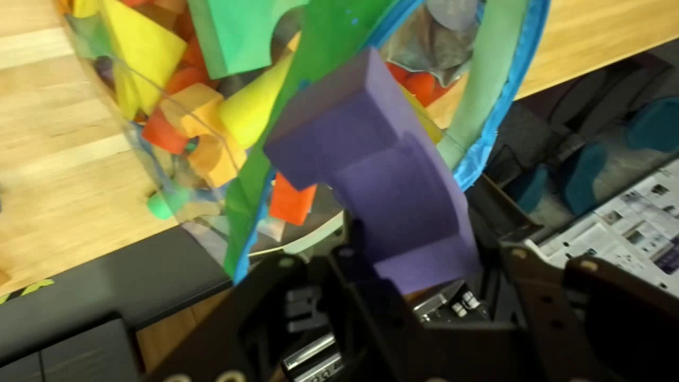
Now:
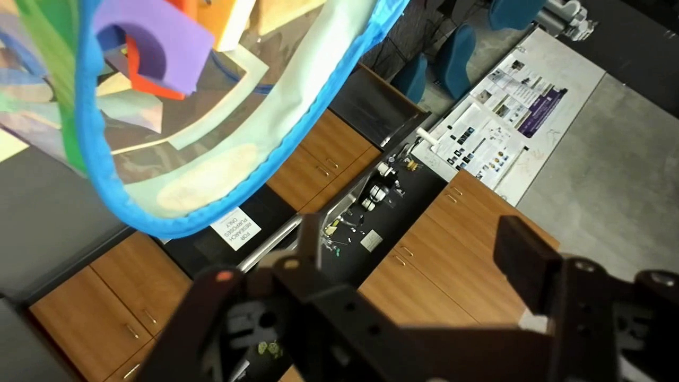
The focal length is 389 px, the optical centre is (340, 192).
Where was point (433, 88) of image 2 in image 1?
[551, 199]
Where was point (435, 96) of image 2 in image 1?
[553, 209]
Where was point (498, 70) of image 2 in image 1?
[634, 192]
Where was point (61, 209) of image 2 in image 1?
[188, 251]
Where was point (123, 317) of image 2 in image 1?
hidden
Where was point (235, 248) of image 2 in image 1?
hidden
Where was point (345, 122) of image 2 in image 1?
hidden
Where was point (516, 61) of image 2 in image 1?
[658, 185]
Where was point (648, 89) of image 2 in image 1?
out of view
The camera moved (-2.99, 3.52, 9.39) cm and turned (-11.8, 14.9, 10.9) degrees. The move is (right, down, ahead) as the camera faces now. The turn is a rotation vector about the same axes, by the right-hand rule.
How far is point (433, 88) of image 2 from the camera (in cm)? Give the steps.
Same point in image 1: (551, 199)
Lens distortion: small
Corrected for the turn = (551, 199) rotated by (11.8, -14.9, -10.9) degrees = (428, 93)
Shift in x = 428 - 433 = -5 px, too small to triangulate
Estimated depth: about 453.0 cm
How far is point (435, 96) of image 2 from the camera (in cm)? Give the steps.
Same point in image 1: (553, 209)
Lens distortion: small
Corrected for the turn = (553, 209) rotated by (11.8, -14.9, -10.9) degrees = (431, 102)
Shift in y = 102 - 96 = 6 px, too small to triangulate
Estimated depth: about 448.1 cm
